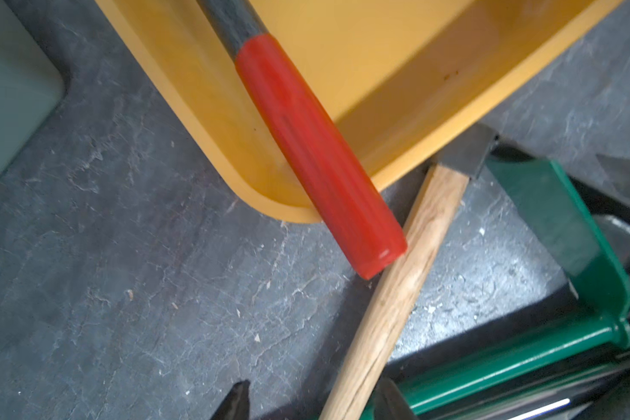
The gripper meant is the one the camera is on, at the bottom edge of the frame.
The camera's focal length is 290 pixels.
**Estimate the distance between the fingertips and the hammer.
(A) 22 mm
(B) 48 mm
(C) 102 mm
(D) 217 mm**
C

